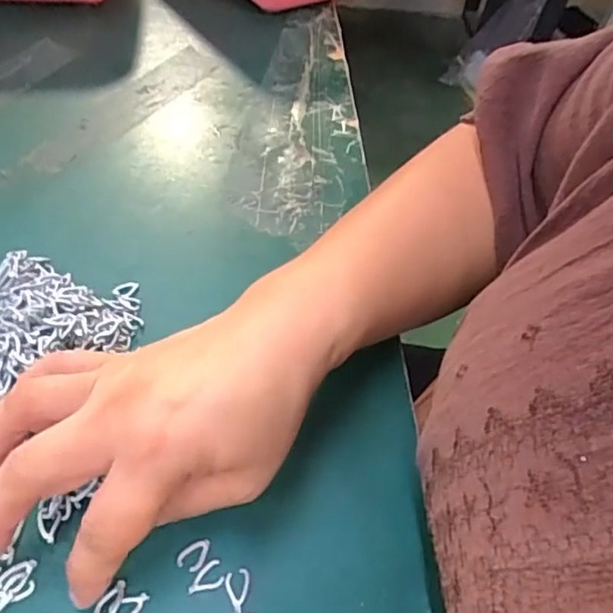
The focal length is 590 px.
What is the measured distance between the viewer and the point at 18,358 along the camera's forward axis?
0.283 meters

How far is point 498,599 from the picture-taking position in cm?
17.6

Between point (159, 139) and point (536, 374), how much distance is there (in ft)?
1.109

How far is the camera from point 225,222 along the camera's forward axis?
0.383 meters

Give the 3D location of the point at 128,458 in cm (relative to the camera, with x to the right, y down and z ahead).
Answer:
(-6.2, 5.2, 20.0)

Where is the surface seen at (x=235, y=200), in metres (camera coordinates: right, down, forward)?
(-0.049, -0.073, 0.398)

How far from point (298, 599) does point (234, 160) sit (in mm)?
299

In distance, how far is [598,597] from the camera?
0.518 feet

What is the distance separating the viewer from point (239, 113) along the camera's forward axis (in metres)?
0.468

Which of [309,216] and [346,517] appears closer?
[346,517]

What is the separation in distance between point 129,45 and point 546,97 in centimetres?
38.0

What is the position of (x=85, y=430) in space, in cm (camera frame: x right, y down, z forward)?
(-7.9, 4.4, 20.7)

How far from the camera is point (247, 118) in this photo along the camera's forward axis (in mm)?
463

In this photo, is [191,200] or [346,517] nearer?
[346,517]

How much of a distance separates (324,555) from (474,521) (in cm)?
8.6

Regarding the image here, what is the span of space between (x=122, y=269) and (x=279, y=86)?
241 millimetres

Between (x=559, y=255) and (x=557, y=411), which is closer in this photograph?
(x=557, y=411)

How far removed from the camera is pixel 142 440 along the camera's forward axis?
199mm

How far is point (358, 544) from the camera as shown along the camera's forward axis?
261 mm

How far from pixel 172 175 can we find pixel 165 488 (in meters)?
0.257

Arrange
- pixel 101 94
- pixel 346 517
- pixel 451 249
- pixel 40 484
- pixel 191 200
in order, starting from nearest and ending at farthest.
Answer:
pixel 40 484
pixel 346 517
pixel 451 249
pixel 191 200
pixel 101 94

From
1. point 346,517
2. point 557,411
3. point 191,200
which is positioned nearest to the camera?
point 557,411

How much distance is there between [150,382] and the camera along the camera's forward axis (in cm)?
21.5
